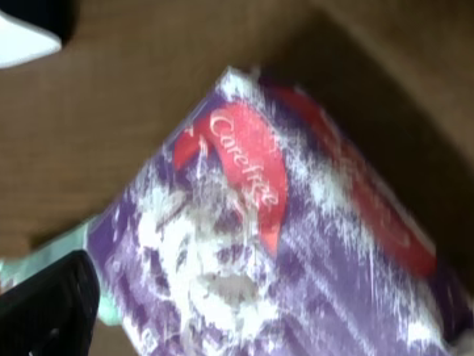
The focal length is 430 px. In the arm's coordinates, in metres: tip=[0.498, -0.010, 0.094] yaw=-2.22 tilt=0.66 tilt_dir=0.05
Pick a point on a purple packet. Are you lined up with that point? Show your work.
Purple packet: at (261, 252)
Spot straight below the gripper: (349, 240)
Offset right in the image: about -0.031 m
Offset up in the image: about -0.007 m
Image right, in the arm's axes = (cos(yaw), sin(yaw)) = (cos(-2.22), sin(-2.22)) = (-0.605, -0.797)
Image up, in the arm's axes = (-sin(yaw), cos(yaw)) = (0.797, -0.605)
Move = offset right * image right + offset up * image up = -0.031 * (-0.605, -0.797) + (-0.007) * (0.797, -0.605) = (0.013, 0.029) m
Goal = tip + move = (0.498, -0.010) + (0.013, 0.029) = (0.511, 0.019) m
Distance to move = sqrt(0.013^2 + 0.029^2) = 0.032 m
Lined up (within 0.02 m)? 0.032 >= 0.02, so no
